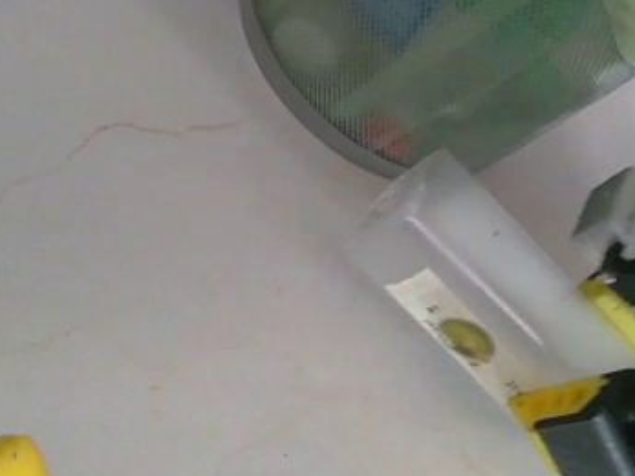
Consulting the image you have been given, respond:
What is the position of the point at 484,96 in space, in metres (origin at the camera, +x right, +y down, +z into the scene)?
(0.084, -0.071, 0.354)

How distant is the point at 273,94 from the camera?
41.8cm

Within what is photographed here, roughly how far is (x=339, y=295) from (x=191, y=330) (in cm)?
8.4

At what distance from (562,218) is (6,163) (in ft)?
1.160

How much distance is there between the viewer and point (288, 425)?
1.116 ft

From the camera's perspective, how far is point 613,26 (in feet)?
0.954

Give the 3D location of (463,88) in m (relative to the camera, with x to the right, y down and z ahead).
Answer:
(0.073, -0.074, 0.351)

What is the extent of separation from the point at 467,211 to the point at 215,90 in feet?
0.503

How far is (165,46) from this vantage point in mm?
396

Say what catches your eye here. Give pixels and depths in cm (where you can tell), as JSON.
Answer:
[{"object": "bin", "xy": [419, 4], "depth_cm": 32.4}, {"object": "clear plastic bottle", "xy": [467, 273]}]

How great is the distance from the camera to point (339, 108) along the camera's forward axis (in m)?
0.398

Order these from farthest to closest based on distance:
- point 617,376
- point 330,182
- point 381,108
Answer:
point 330,182 → point 381,108 → point 617,376

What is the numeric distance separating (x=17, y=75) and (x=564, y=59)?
0.256 metres

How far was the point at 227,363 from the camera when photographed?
1.113 feet

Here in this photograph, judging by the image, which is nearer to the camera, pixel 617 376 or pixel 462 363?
pixel 617 376

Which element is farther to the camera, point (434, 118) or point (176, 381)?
point (434, 118)

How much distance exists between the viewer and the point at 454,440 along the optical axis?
380mm

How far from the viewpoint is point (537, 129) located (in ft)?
1.269
